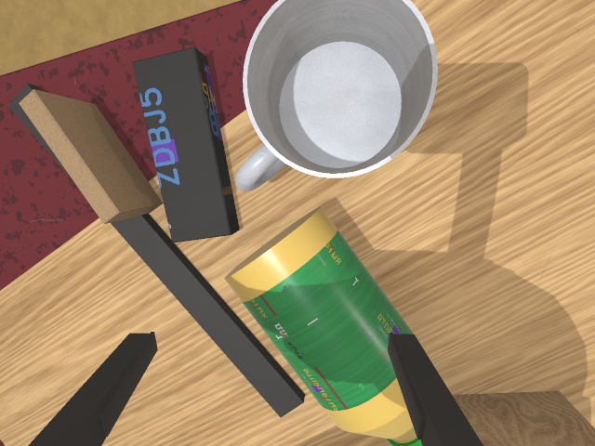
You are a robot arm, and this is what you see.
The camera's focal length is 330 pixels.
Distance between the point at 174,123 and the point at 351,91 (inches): 4.1
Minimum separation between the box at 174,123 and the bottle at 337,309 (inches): 0.7
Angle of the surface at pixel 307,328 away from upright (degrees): 87
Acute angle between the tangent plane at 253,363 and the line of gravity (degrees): 90
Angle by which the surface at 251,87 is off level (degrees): 89
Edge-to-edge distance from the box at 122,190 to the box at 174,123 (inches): 0.4
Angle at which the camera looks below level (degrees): 77
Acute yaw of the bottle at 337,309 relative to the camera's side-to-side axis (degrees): 53
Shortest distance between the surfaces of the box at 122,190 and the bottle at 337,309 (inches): 2.6
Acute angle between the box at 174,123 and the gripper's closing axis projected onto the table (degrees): 81
